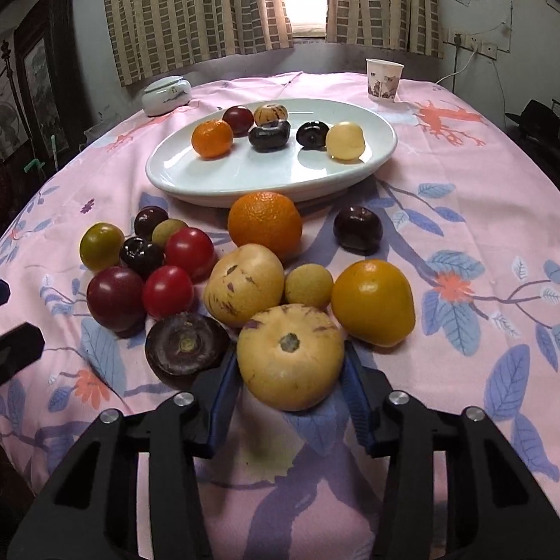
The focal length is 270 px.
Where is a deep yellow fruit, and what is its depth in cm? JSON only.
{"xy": [373, 302], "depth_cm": 10.6}
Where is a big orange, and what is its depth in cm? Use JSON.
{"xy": [263, 225], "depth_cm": 14.1}
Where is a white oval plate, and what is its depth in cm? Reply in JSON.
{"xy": [175, 176], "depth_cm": 23.7}
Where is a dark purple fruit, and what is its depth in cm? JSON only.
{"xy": [186, 343], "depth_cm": 11.5}
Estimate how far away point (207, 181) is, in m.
0.230
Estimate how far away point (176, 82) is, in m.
0.477
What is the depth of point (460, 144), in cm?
26.2
